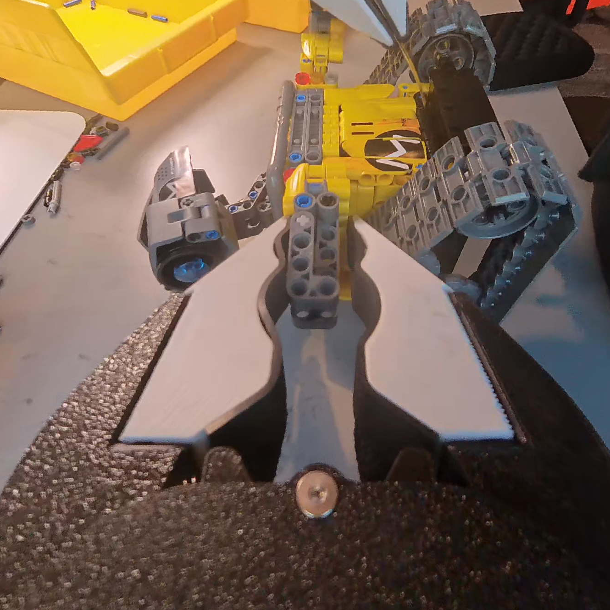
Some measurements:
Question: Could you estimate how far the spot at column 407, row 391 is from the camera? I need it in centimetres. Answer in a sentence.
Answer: The spot at column 407, row 391 sits about 7.3 centimetres away.

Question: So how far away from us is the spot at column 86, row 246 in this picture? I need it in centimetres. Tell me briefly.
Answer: Depth: 27.2 centimetres.

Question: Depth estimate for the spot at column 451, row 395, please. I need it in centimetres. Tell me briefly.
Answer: About 7.1 centimetres.

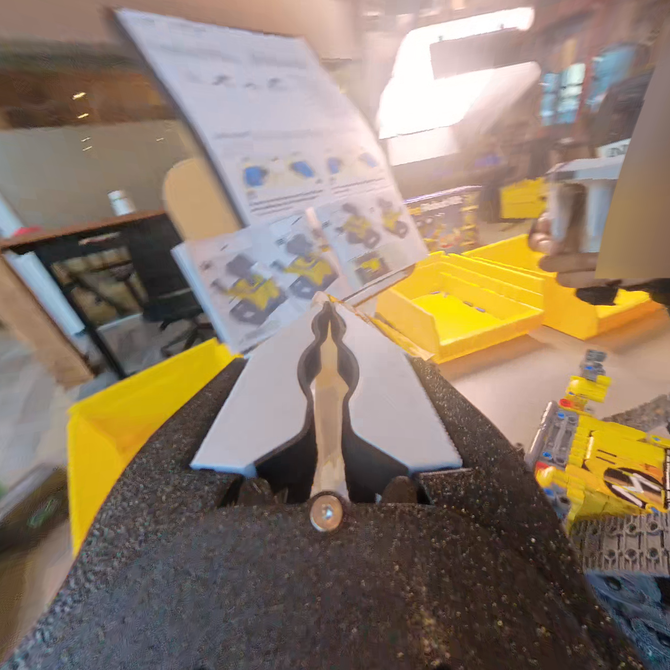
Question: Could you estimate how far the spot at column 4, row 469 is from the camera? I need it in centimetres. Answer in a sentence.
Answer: The spot at column 4, row 469 sits about 146.1 centimetres away.

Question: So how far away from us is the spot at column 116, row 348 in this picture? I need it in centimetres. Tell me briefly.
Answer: Depth: 253.3 centimetres.

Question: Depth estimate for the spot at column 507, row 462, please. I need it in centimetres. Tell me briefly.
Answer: About 6.5 centimetres.

